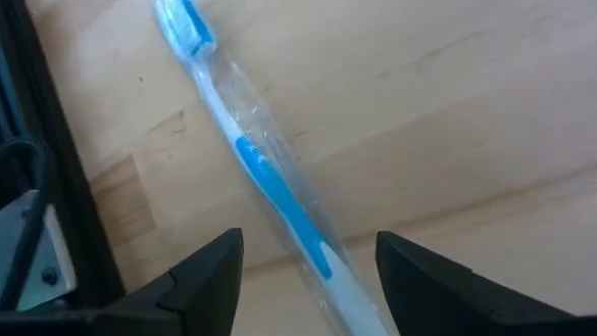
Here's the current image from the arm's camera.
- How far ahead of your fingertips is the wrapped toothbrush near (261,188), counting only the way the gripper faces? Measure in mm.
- The wrapped toothbrush near (261,188): 25 mm.
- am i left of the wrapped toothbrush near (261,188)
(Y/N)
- N
